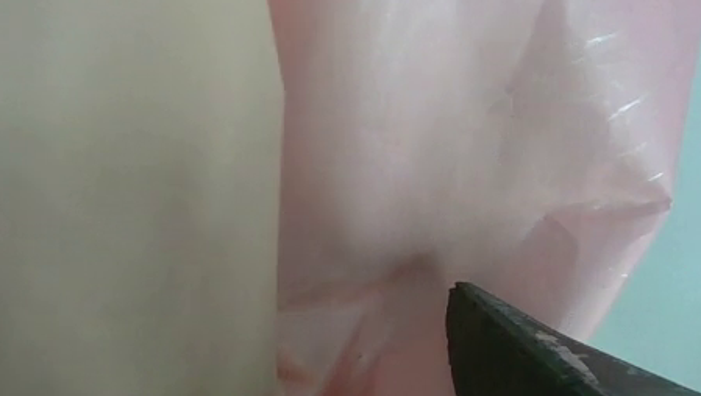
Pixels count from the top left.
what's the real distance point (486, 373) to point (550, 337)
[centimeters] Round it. My estimate is 2 cm.
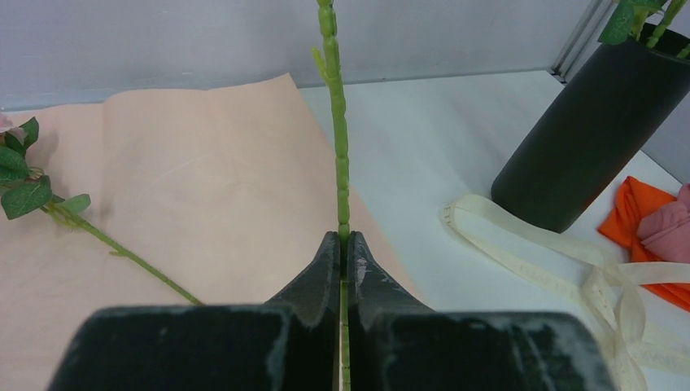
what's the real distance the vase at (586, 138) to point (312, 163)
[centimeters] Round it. My estimate is 29 cm.
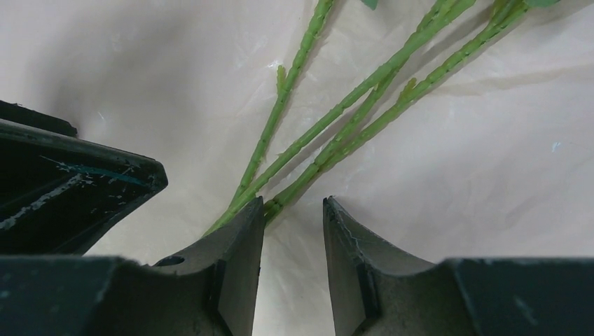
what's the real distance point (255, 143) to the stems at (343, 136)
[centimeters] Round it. My estimate is 5 cm.
